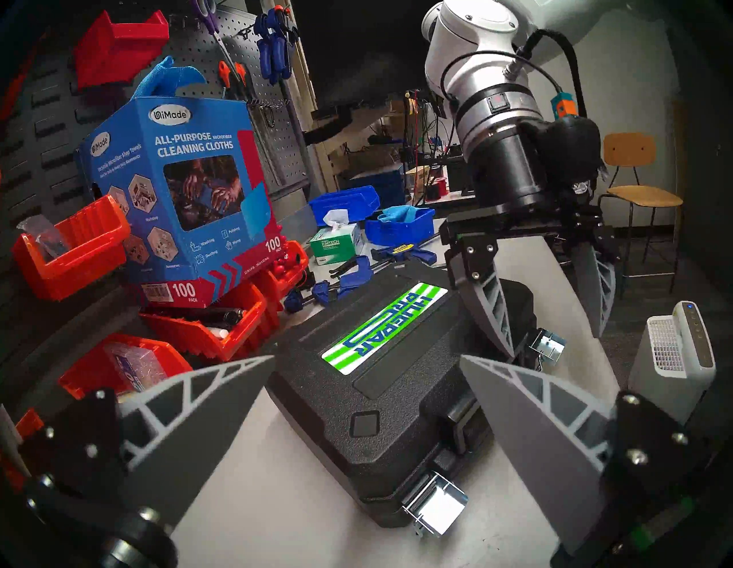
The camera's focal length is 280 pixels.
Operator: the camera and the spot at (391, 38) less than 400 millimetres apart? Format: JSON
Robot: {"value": false}
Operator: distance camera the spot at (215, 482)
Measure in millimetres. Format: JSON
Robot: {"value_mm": 282}
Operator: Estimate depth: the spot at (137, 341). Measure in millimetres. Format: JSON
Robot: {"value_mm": 298}
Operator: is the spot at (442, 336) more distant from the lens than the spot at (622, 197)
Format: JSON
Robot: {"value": false}
